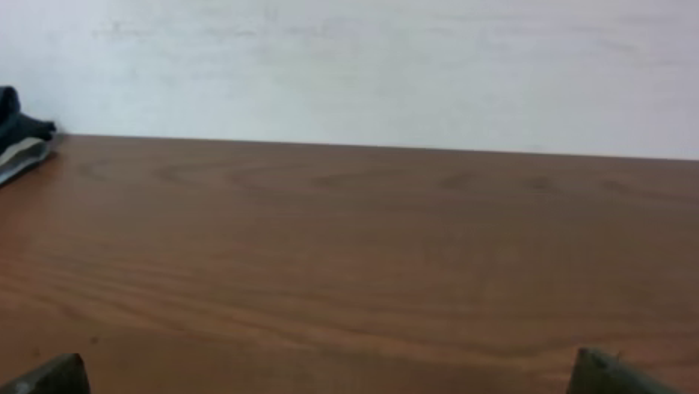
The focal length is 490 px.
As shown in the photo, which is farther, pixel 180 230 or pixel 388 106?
pixel 388 106

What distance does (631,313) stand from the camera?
1.165 ft

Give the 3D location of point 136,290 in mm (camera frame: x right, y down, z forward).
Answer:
(-172, 76, 383)

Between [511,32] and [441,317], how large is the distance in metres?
0.33

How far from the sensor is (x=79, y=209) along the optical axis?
49.9 cm

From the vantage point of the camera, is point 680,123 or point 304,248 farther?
point 680,123

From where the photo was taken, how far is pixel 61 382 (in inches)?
3.25

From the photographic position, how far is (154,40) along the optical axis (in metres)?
0.61

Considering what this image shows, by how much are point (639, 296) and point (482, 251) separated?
0.388 feet

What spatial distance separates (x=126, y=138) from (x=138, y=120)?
0.105ft

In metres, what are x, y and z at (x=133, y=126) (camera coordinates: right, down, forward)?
(-0.304, -0.099, 0.675)

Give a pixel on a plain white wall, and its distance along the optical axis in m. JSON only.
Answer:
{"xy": [452, 33], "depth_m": 0.543}

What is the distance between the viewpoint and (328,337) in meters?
0.34

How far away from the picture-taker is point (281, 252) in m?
0.43

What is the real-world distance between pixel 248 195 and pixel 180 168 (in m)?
0.12

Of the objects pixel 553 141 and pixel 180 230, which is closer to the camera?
pixel 180 230

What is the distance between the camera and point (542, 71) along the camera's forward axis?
21.46 inches

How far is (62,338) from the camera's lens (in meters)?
0.34
